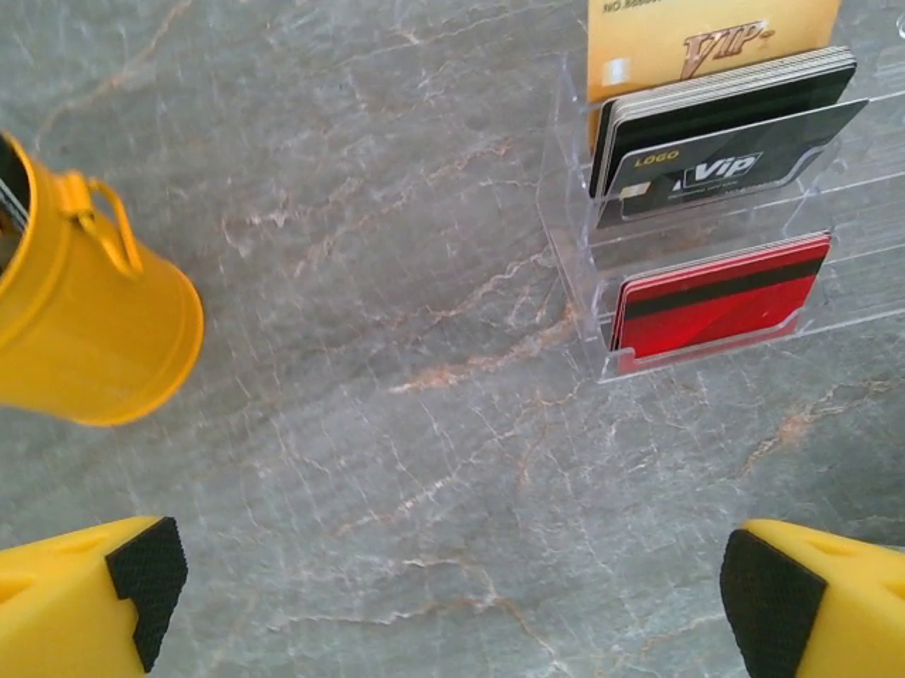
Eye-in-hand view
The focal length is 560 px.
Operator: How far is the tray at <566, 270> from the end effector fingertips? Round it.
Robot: Approximately 0.21 m.
